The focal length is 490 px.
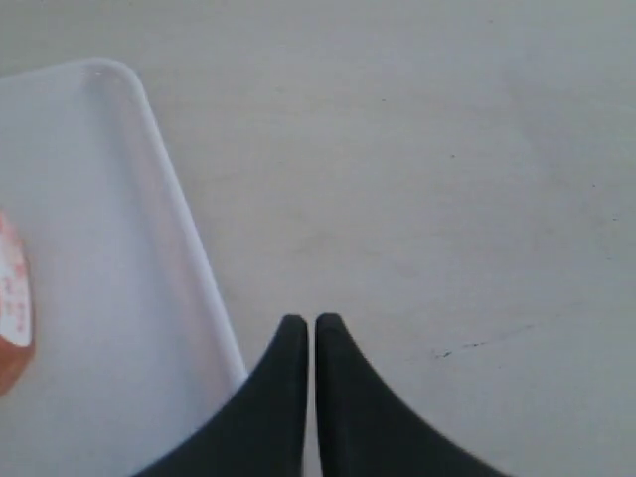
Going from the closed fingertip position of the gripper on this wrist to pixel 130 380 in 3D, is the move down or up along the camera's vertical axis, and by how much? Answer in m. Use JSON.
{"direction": "down", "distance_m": 0.037}

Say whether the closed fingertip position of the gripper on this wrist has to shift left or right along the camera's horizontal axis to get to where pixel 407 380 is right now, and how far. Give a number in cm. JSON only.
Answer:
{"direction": "right", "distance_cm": 4.1}

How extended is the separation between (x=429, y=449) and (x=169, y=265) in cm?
19.5

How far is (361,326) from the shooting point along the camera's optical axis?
22.9 centimetres

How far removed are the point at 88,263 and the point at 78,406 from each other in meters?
0.067

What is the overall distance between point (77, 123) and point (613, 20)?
1.275 feet

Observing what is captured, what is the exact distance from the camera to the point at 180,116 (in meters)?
0.295

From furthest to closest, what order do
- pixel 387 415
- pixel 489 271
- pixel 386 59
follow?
pixel 386 59 > pixel 489 271 > pixel 387 415

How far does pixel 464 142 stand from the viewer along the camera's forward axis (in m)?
0.297

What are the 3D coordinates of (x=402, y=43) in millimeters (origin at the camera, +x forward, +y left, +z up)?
(346, -61, 124)

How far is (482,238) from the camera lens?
26.0cm

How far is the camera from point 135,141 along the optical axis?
0.281 meters

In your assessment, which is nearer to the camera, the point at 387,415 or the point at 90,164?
the point at 387,415

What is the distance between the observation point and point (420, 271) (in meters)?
0.247

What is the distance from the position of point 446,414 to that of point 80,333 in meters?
0.164

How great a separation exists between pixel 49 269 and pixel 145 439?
0.311ft

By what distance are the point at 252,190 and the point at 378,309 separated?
9.4cm

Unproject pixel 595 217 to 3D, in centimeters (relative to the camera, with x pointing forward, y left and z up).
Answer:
(27.3, -15.4, 0.1)

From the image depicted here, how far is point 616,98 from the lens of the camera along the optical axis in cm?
32.7

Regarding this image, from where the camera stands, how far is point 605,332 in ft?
0.775

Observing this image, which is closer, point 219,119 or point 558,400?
point 558,400

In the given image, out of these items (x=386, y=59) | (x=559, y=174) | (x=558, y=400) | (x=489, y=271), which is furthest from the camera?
(x=386, y=59)

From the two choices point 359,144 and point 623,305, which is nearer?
point 623,305

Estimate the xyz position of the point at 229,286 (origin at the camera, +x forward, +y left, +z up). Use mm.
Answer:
(236, 42, -33)

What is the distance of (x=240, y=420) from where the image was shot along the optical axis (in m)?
0.072

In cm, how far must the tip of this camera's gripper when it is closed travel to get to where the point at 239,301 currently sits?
11.8

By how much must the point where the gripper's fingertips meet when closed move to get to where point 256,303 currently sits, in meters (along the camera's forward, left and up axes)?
(0.112, 0.028, -0.008)
